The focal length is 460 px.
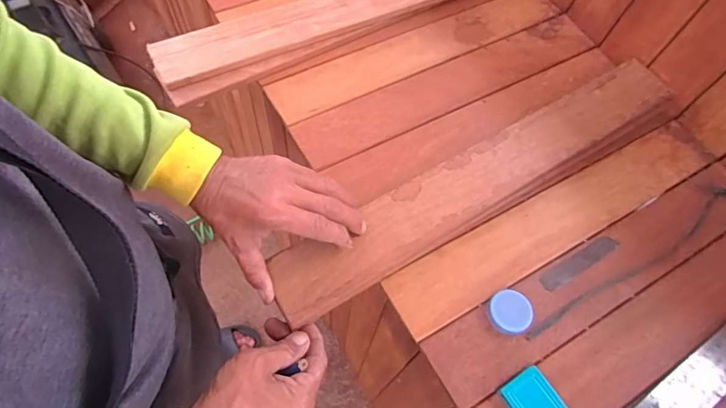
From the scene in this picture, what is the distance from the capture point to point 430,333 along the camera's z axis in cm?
41.4

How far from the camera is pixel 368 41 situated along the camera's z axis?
577mm

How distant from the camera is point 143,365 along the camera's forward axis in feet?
1.030

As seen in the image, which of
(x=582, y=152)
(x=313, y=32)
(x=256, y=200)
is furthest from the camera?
(x=313, y=32)

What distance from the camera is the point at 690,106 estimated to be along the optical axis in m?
0.534

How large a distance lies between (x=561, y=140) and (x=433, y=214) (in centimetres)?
17.4

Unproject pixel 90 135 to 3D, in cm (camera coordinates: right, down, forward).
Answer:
(-20.3, -5.1, 34.2)

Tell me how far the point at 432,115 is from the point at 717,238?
32.5 cm

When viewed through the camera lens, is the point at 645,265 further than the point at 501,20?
No

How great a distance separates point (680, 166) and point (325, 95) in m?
0.411

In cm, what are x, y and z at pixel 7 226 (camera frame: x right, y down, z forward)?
(-16.3, 1.0, 21.0)

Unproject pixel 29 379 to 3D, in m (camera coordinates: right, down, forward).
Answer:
(-0.163, 0.086, 0.225)

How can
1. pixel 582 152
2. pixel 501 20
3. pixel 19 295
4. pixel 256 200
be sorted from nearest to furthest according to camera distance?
pixel 19 295 < pixel 256 200 < pixel 582 152 < pixel 501 20

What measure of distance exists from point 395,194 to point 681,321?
0.295 m

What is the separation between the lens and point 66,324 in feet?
0.794

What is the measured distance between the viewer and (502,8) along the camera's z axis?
626 millimetres

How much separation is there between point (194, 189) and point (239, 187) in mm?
37

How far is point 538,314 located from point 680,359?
0.428ft

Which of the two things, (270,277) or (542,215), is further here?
(542,215)

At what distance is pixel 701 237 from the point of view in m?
0.477

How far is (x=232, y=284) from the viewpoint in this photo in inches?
50.13

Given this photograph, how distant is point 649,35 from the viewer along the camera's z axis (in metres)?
0.547

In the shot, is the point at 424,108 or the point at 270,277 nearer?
the point at 270,277
